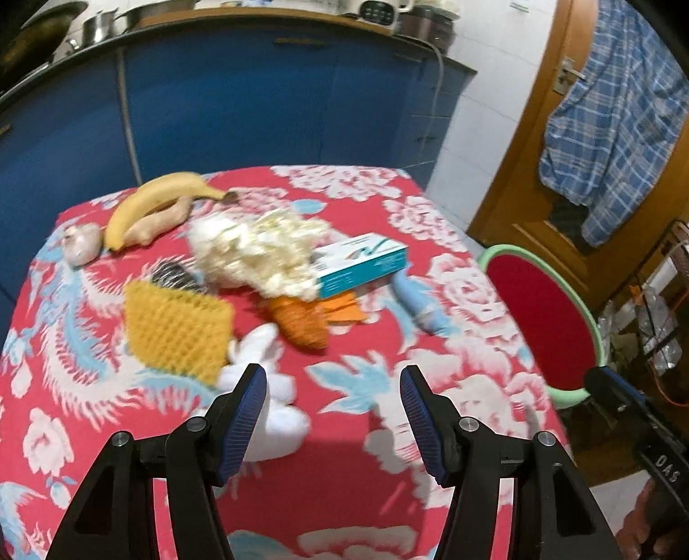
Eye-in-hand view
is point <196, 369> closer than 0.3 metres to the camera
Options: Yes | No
Yes
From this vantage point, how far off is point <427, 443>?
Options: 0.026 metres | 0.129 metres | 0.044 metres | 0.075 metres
0.075 metres
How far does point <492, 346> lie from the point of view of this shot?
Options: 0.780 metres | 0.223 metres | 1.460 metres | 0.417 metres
0.223 metres
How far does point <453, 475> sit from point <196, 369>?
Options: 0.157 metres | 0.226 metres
0.157 metres
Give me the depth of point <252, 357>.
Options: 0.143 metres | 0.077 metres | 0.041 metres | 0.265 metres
0.143 metres
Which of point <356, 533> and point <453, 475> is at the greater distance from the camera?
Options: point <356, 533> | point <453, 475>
point <356, 533>
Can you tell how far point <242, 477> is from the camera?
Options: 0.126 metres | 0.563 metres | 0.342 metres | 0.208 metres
0.126 metres
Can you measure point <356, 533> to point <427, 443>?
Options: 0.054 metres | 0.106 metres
0.106 metres
